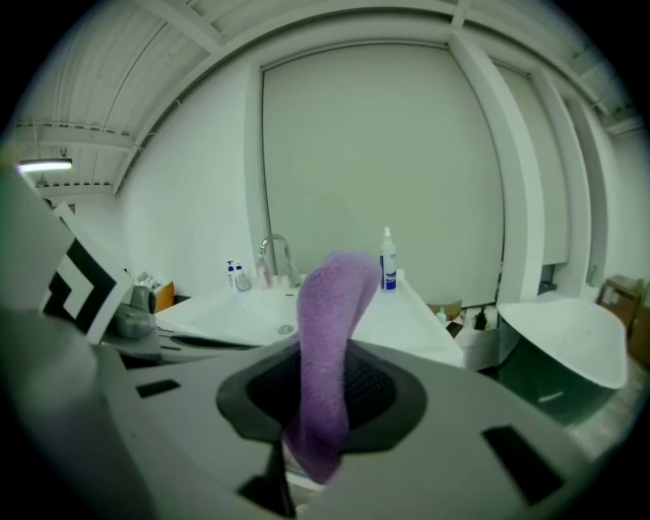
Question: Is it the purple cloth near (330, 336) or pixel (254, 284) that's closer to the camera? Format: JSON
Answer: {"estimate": "purple cloth near (330, 336)"}

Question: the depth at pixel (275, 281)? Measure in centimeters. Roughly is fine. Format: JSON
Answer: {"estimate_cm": 77}

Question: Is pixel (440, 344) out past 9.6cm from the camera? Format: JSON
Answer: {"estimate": true}

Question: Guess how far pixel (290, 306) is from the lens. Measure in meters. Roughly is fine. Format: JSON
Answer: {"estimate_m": 0.66}

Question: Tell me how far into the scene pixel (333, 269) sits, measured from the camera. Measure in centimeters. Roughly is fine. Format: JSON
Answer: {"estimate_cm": 10}

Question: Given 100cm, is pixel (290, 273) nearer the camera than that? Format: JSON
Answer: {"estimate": true}

